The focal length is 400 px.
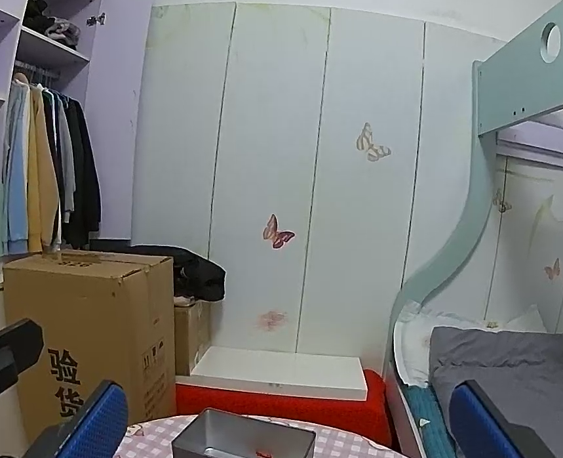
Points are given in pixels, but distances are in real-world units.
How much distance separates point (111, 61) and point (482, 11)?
159.4 centimetres

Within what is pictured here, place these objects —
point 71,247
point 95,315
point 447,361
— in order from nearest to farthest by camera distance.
point 95,315
point 447,361
point 71,247

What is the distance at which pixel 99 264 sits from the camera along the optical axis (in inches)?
40.96

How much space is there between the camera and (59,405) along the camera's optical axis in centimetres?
96.5

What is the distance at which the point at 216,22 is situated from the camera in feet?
5.030

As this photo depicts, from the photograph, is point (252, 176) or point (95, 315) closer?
point (95, 315)

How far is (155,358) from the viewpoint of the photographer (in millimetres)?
1058

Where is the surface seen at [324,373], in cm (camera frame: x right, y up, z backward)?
(15.9, -52.6, -142.3)

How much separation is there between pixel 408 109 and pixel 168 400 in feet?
4.465

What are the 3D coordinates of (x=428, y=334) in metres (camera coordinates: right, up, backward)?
(0.545, -0.384, -1.400)

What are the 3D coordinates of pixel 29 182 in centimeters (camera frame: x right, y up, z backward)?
(-80.1, 16.6, -111.6)

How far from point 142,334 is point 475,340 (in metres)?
1.074

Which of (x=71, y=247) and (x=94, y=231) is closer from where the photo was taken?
(x=71, y=247)

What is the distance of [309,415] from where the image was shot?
1254 millimetres

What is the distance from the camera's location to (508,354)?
3.880 ft

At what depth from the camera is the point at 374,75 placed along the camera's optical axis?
1496 mm

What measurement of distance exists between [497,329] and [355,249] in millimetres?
696

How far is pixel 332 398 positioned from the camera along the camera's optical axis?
129.1cm

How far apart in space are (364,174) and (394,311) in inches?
21.62

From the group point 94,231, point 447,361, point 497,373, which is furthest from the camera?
point 94,231

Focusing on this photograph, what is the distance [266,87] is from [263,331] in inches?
38.32

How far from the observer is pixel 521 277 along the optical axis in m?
1.480

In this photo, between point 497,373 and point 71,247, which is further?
point 71,247
